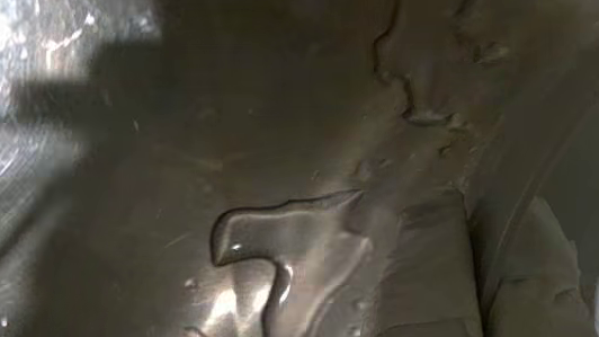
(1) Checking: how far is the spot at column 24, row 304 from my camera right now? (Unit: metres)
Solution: 0.311
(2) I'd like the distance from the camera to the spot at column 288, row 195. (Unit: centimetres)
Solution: 32.6
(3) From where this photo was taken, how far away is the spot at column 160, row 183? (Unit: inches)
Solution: 12.3
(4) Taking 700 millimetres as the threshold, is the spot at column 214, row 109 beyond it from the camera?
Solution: no
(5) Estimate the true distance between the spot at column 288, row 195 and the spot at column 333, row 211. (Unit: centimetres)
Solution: 2.3
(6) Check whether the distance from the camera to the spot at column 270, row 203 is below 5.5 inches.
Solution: no
